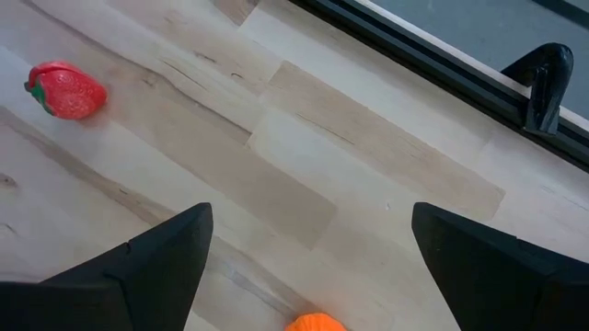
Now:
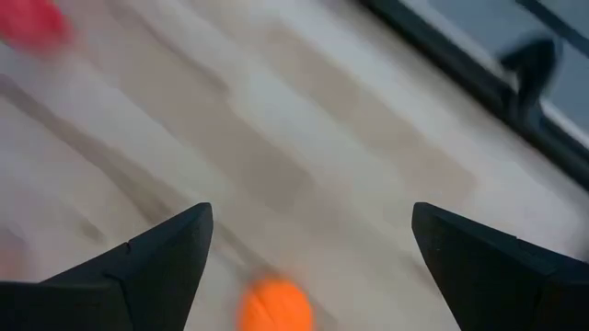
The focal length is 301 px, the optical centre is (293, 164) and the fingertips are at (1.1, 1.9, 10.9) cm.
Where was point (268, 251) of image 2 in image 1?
[302, 284]
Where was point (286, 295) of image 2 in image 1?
[323, 325]
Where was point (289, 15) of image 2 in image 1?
[296, 60]
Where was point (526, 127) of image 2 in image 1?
[547, 135]
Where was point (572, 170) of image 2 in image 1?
out of view
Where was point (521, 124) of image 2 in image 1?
[541, 133]
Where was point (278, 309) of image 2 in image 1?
out of view
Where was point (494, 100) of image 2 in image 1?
[511, 114]
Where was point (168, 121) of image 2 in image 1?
[196, 167]
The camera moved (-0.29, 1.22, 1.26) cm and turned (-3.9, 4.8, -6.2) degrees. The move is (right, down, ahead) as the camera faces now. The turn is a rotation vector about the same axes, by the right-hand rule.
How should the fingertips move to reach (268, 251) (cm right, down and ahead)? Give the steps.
In image 1: (302, 284)
Lens distortion: small
Without the rotation = (302, 284) rotated by (3.9, -4.8, 6.2) degrees = (265, 260)
Shift in y = 260 - 251 = 9 px, too small to triangulate
Depth by eye ~ 23.1 cm
Right of the camera = (x - centre x) * depth / focal length = (268 - 293) * 23.1 / 301 = -1.9 cm
Down from the camera = (y - centre y) * depth / focal length = (251 - 164) * 23.1 / 301 = 6.7 cm
From the fingertips = (right, down, depth) - fingertips = (-1.9, 6.7, 23.1) - (1.1, 1.9, 10.9) = (-3.0, 4.8, 12.2) cm
Between the fingers? no
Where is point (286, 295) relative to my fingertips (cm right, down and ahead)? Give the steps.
In image 1: (323, 325)
Lens distortion: small
Without the rotation = (323, 325) rotated by (3.9, -4.8, 6.2) degrees = (281, 300)
Shift in x = 281 - 286 = -5 px, too small to triangulate
Depth by eye ~ 20.3 cm
Right of the camera = (x - centre x) * depth / focal length = (286 - 293) * 20.3 / 301 = -0.5 cm
Down from the camera = (y - centre y) * depth / focal length = (295 - 164) * 20.3 / 301 = 8.8 cm
From the fingertips = (right, down, depth) - fingertips = (-0.5, 8.8, 20.3) - (1.1, 1.9, 10.9) = (-1.6, 6.9, 9.4) cm
Between the fingers? no
